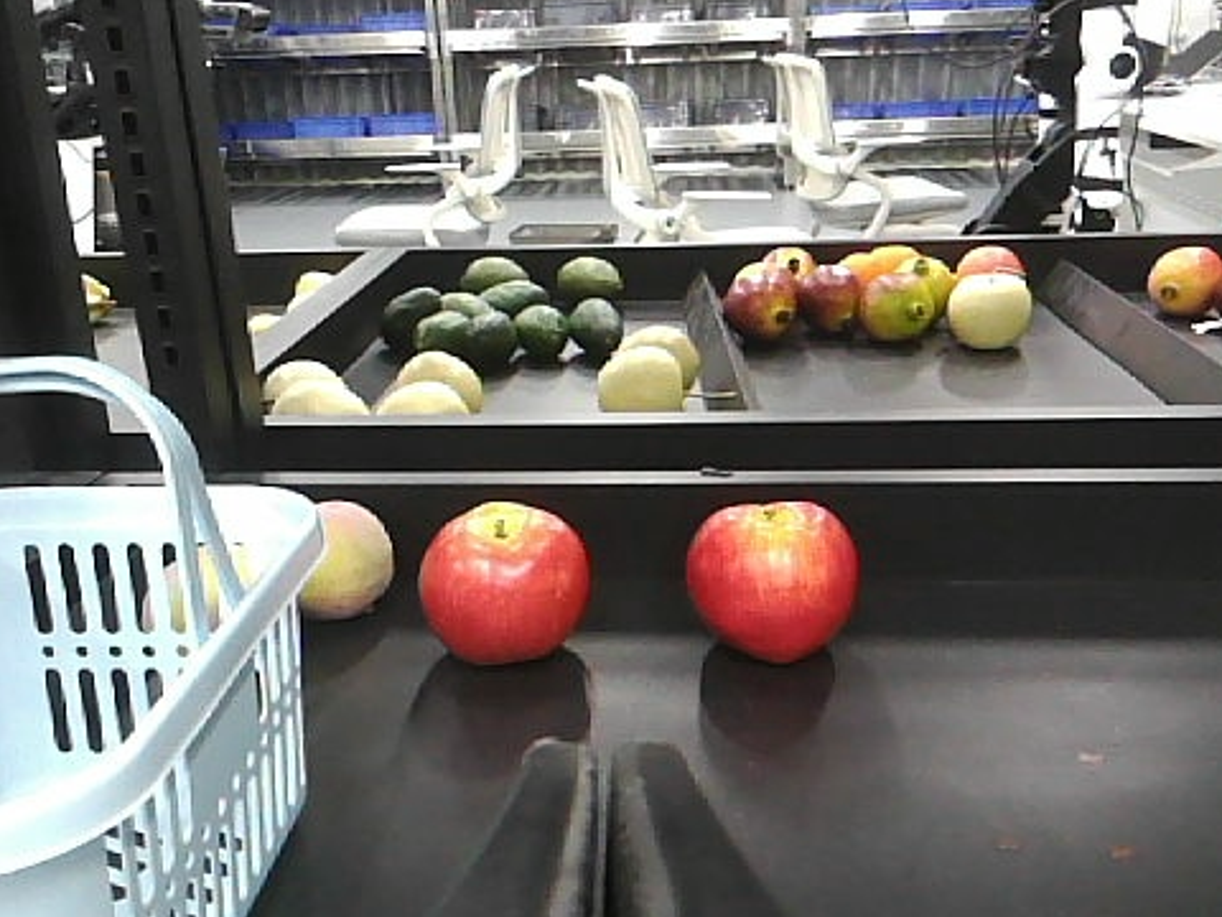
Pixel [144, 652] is 3 inches above the tabletop.
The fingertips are 11 inches off the tabletop.
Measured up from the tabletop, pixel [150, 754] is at 6 inches.
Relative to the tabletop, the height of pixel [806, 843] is 0 inches.
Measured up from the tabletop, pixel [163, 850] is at 4 inches.
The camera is 14 inches above the tabletop.
